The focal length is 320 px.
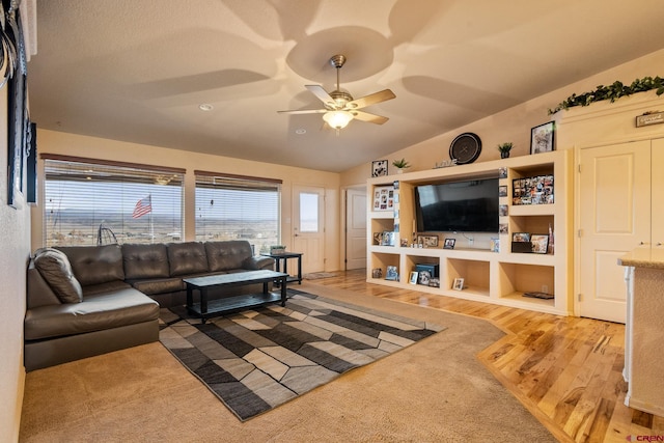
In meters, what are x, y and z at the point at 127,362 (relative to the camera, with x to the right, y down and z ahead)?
(-1.61, 1.11, 2.53)

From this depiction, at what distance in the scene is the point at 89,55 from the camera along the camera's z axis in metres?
2.81

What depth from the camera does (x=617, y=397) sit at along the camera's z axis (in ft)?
6.72

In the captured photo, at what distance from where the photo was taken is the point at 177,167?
525 centimetres

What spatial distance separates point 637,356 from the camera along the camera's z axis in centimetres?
191

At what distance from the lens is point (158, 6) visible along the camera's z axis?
2.34m

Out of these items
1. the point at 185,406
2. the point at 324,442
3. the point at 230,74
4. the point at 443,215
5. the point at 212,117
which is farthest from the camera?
the point at 443,215

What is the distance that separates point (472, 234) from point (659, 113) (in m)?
2.58

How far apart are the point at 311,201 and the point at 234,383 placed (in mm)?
5144

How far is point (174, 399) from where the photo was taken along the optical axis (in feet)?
6.61

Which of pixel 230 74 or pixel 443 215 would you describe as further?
pixel 443 215

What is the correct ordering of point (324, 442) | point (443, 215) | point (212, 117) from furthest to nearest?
point (443, 215) > point (212, 117) > point (324, 442)

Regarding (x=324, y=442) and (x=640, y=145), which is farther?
(x=640, y=145)

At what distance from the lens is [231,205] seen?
19.4 ft

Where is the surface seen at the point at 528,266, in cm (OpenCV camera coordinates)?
(284, 65, 466)

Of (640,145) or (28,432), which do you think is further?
(640,145)

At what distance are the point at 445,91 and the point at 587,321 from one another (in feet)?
10.2

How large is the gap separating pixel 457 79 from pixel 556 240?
225 cm

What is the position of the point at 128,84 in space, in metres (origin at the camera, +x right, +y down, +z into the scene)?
(-2.11, -1.42, 3.33)

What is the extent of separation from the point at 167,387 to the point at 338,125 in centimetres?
249

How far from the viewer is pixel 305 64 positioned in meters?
3.22

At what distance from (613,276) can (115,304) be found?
5.06 m

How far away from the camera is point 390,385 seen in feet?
7.22
